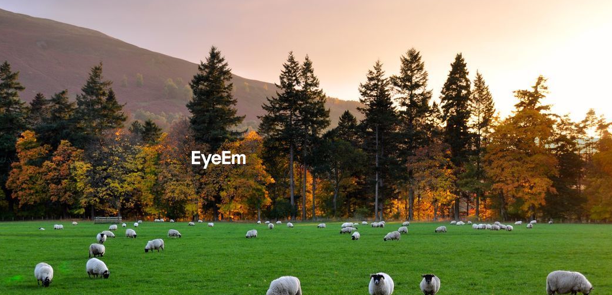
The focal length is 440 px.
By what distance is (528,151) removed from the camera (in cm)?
6760

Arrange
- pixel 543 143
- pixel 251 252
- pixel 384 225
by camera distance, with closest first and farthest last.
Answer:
pixel 251 252 < pixel 384 225 < pixel 543 143

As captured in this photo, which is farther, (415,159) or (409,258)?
(415,159)

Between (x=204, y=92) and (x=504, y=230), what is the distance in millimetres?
53446

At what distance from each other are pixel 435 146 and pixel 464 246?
147ft

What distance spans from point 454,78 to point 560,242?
48.7 meters

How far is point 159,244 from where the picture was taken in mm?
29748

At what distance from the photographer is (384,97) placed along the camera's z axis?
256 feet

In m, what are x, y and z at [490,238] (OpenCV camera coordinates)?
(15.23, 7.49, 36.71)

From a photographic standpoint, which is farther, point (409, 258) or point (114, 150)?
point (114, 150)

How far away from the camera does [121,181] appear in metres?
76.2

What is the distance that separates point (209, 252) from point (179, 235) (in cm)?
1297

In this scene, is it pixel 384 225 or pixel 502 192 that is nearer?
pixel 384 225

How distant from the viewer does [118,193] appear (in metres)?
74.6

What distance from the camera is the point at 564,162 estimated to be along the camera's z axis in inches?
2848

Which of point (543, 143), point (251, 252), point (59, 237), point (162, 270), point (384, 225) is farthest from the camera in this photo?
point (543, 143)

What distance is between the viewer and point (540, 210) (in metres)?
70.4

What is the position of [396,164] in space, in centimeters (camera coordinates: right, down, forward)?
(1499, 291, 7381)

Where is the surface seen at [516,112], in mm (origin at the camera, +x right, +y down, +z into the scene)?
(32674, -5450, 69843)

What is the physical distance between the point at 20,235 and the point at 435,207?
205 ft

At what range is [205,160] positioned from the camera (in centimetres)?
7450

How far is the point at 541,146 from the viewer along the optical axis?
67.6m

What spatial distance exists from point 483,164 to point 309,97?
30580mm
